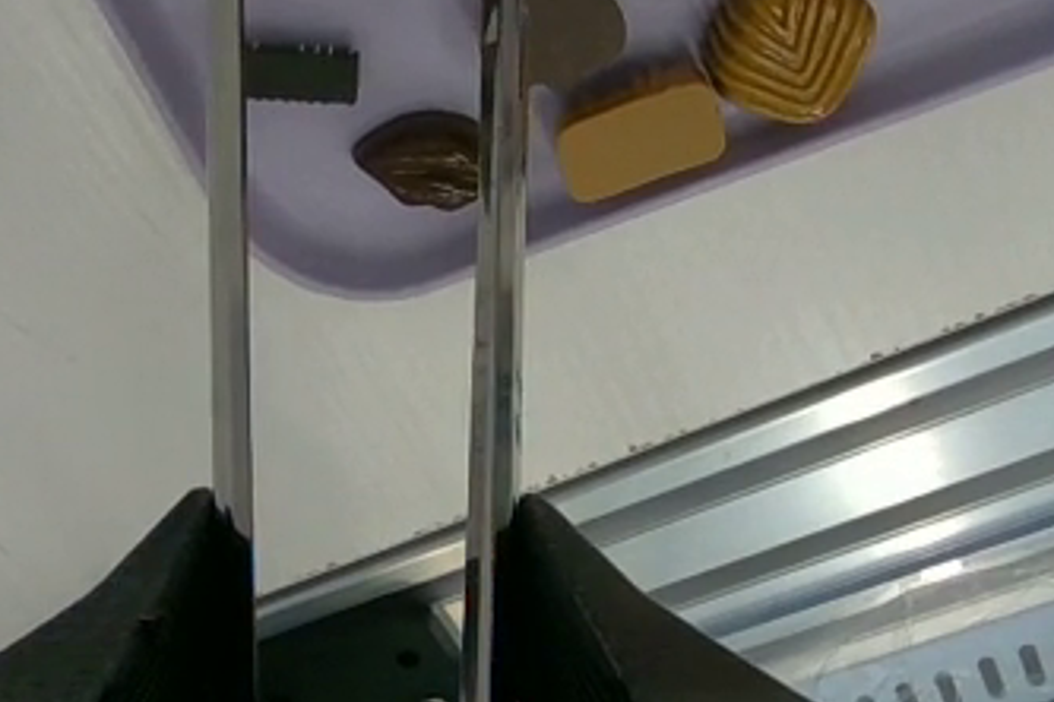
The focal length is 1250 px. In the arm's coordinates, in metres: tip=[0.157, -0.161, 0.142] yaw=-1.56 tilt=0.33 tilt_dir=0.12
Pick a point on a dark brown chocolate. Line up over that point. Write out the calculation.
Dark brown chocolate: at (422, 159)
Spot straight below the gripper: (392, 151)
Error right in the picture ≈ 0.006 m
Error up in the picture ≈ -0.001 m
Picture right, in the arm's axes = (cos(yaw), sin(yaw)) = (cos(-1.56), sin(-1.56)) = (0.011, -1.000)
Picture up, in the arm's axes = (-sin(yaw), cos(yaw)) = (1.000, 0.011)
Move = error right × picture right + error up × picture up = 0.006 × (0.011, -1.000) + (-0.001) × (1.000, 0.011) = (-0.001, -0.006) m
Target = tip + move = (0.157, -0.161) + (-0.001, -0.006) = (0.156, -0.167) m
Length of the move = √((-0.001)² + (-0.006)²) = 0.006 m
Lined up before the move (within 0.02 m)? 0.006 < 0.02, so yes
